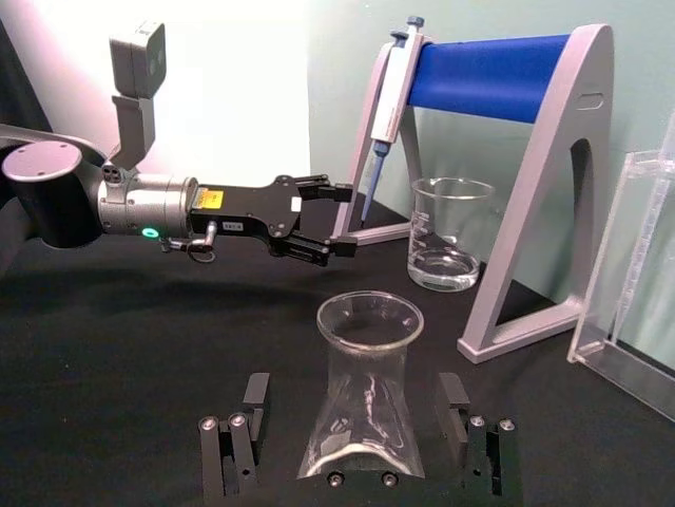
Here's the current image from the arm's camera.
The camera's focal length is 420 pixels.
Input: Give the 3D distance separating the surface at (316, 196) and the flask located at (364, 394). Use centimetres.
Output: 27.2 centimetres.
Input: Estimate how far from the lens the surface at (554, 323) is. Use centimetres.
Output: 40.8 centimetres.
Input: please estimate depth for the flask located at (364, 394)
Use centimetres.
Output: 17.4 centimetres.
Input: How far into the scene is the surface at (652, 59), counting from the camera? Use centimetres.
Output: 34.4 centimetres.
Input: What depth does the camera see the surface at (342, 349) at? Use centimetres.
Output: 16.3 centimetres.
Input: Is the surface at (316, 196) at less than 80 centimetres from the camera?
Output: Yes.
